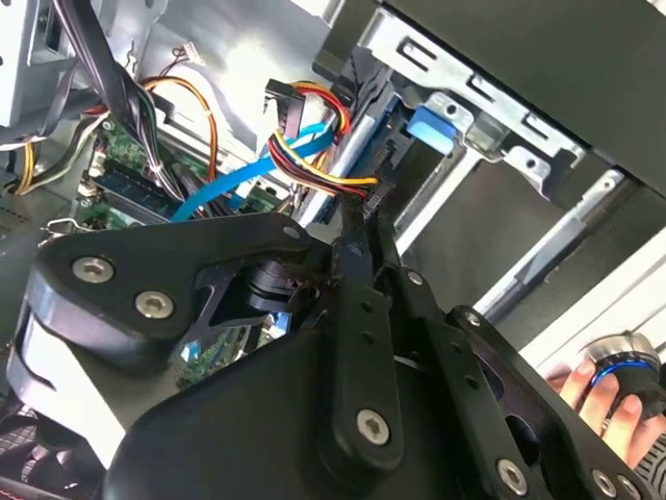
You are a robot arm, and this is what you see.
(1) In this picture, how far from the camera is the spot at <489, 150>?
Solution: 15.2cm
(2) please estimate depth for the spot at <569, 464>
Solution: 8.1cm
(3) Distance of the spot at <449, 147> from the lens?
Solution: 14.1cm
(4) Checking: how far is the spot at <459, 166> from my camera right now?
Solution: 15.3cm
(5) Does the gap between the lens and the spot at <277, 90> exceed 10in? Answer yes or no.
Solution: no
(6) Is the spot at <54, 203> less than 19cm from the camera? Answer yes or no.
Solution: no
